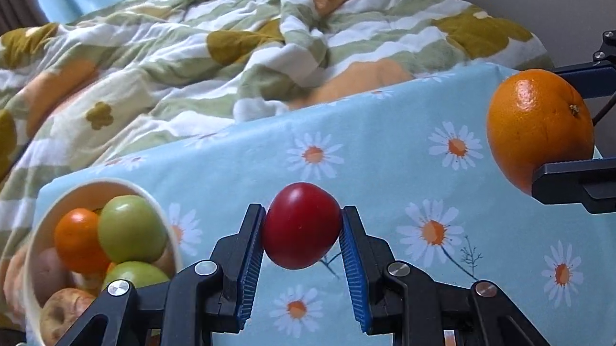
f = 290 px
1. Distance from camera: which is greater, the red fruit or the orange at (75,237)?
orange
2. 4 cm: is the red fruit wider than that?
No.
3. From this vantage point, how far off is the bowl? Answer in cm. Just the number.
24.0
